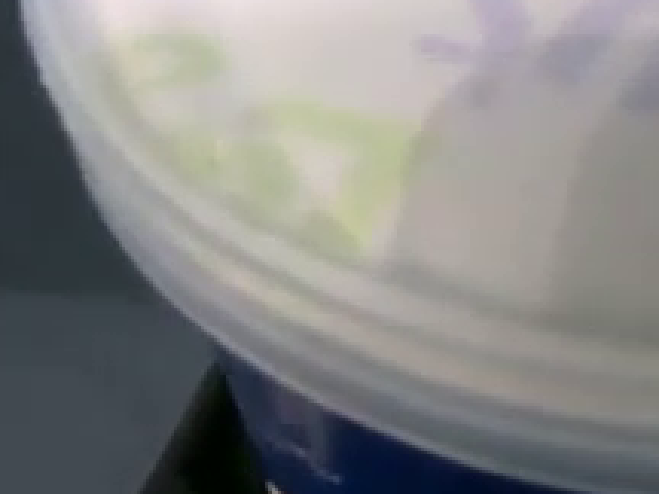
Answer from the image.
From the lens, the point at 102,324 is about 0.296 m away.
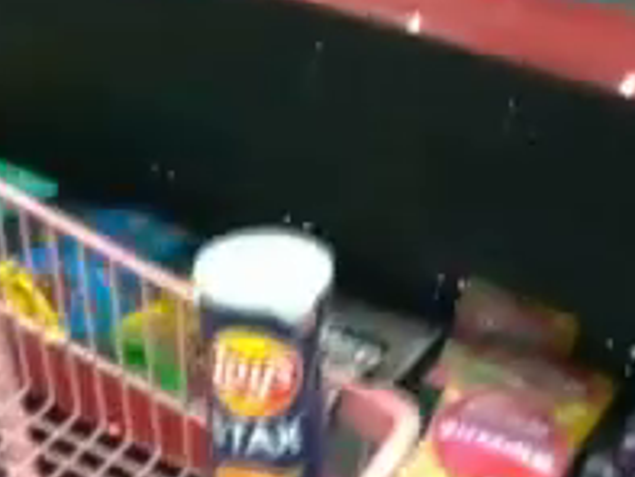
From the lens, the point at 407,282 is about 1.052 m away.
